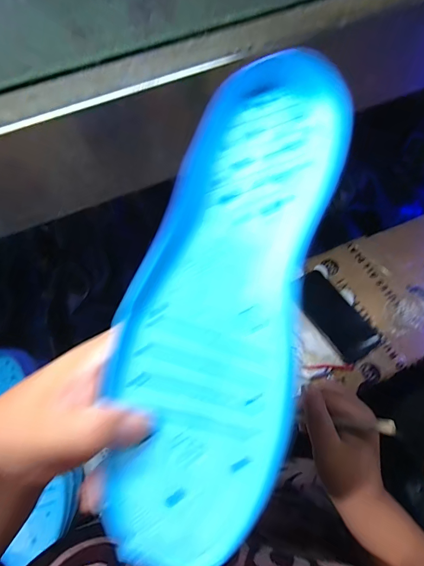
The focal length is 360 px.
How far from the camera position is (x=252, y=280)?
20.2 cm

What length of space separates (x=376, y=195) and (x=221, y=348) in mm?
691

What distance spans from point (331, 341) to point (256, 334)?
42.0 centimetres

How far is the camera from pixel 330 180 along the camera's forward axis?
19.7 centimetres

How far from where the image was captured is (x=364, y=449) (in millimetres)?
307

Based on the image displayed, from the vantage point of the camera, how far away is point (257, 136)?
22.4cm

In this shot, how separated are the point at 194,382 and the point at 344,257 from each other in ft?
1.755

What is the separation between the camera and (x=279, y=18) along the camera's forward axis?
0.978ft

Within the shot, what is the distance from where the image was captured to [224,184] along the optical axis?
21.6 cm

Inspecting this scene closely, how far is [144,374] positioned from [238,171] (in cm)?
13.2

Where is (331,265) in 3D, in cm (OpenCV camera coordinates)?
(22.4, -3.3, 64.9)

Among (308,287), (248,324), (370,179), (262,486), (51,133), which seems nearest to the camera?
(262,486)

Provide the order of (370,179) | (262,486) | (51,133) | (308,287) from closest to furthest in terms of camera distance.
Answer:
(262,486)
(51,133)
(308,287)
(370,179)

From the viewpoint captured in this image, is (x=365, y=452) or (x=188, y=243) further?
(x=365, y=452)

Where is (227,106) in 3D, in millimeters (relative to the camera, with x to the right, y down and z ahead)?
(10, -106, 217)

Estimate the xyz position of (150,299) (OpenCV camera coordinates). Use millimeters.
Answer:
(-34, 9, 203)

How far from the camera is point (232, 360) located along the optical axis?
197mm

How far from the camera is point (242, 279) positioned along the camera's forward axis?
20.4 centimetres

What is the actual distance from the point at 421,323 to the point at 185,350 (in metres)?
0.528

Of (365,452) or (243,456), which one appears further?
(365,452)

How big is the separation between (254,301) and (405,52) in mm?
310

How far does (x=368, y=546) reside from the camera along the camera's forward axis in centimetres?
29.3

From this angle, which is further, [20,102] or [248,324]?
[20,102]
